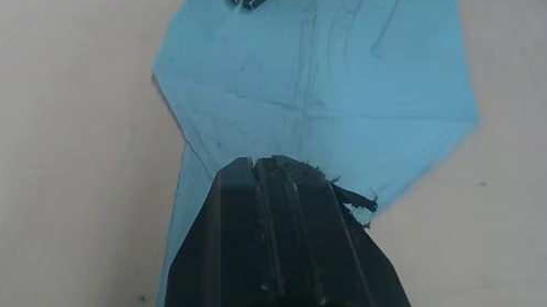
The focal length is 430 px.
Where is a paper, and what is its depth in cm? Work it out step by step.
Pixel: (342, 77)
Endpoints: (160, 88), (467, 71)
Size in pixels = √((467 - 160)² + (88 - 71)²) = 307 px
True size ≈ 8.2 cm
Depth = focal length · true size / size in pixels = 430 · 8.2 / 307 = 11.5 cm
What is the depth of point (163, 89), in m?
0.116
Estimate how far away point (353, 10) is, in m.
0.125
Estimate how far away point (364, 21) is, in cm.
12.3
